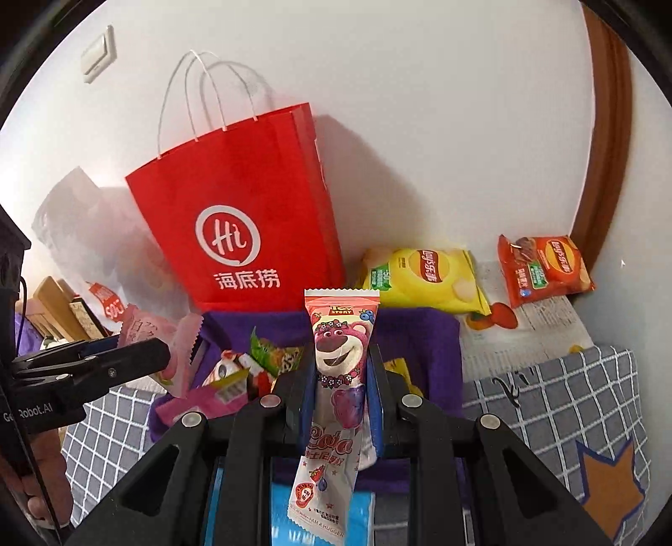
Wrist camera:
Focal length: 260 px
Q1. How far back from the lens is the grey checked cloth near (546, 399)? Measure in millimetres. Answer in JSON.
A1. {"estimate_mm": 206}

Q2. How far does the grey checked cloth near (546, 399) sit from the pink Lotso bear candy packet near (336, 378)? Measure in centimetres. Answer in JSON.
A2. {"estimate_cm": 27.6}

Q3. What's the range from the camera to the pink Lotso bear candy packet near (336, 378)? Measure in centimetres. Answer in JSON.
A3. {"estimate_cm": 10.1}

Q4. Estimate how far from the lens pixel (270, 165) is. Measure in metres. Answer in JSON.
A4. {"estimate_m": 0.211}

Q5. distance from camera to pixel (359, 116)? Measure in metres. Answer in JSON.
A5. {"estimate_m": 0.271}

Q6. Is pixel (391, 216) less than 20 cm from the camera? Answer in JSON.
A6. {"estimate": false}

